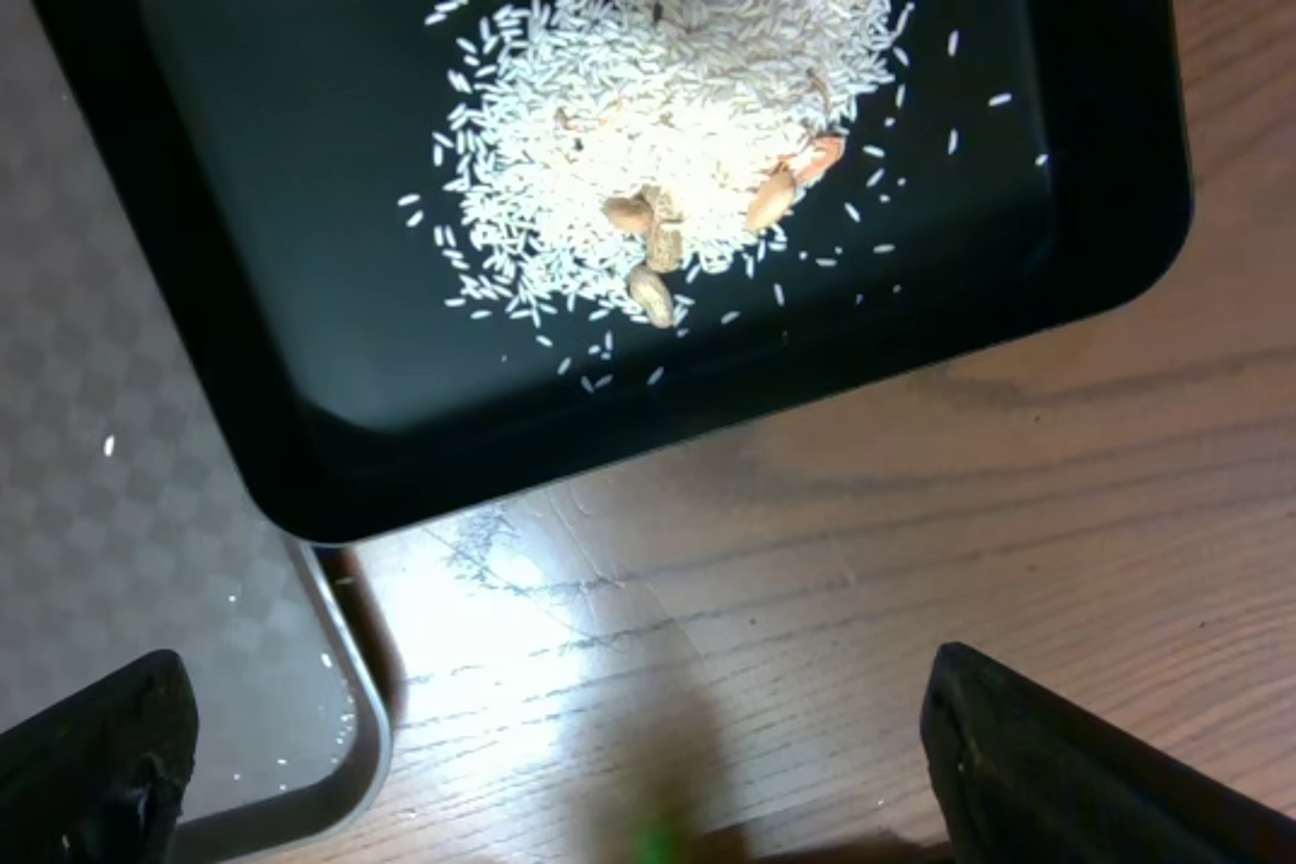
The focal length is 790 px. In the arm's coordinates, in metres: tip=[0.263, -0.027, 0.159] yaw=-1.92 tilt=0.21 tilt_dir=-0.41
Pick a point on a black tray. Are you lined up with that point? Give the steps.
Black tray: pixel (264, 104)
Going straight down, the gripper lands at: (539, 430)
Gap right in the picture ≈ -0.083 m
Gap up in the picture ≈ 0.100 m
Picture right, in the arm's axes = (cos(yaw), sin(yaw)) = (cos(-1.92), sin(-1.92)) = (-0.342, -0.940)
Picture up, in the arm's axes = (-sin(yaw), cos(yaw)) = (0.940, -0.342)
Move = gap right × picture right + gap up × picture up = -0.083 × (-0.342, -0.940) + 0.100 × (0.940, -0.342) = (0.122, 0.044) m
Goal = tip + move = (0.263, -0.027) + (0.122, 0.044) = (0.385, 0.017) m
Distance to move = √(0.122² + 0.044²) = 0.130 m
Lined up (within 0.02 m)? 0.130 ≥ 0.02, so no
